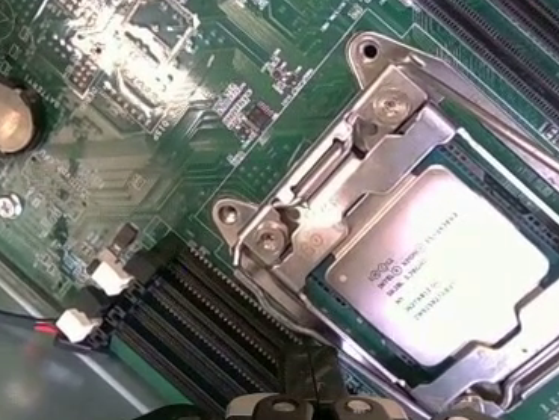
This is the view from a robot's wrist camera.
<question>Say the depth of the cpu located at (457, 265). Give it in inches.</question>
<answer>About 5.8 inches from the camera.</answer>
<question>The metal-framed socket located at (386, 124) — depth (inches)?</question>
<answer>Roughly 5.6 inches.</answer>
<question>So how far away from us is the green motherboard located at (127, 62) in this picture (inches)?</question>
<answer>Depth: 6.2 inches.</answer>
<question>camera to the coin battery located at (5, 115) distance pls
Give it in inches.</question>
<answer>Looks like 6.5 inches.</answer>
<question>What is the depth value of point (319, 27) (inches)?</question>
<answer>Around 5.7 inches.</answer>
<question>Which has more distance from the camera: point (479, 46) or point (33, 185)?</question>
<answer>It's point (33, 185).</answer>
